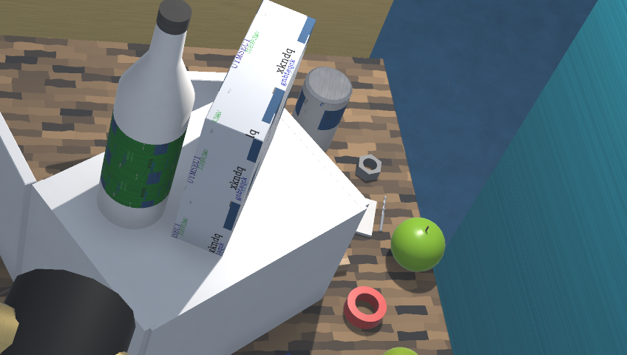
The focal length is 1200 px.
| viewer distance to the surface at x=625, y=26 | 1.75 meters |
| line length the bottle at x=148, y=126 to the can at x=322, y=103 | 0.48 meters |
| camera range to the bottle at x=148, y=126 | 1.16 meters |
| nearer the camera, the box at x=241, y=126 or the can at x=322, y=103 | The box |
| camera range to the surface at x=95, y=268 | 1.26 meters |
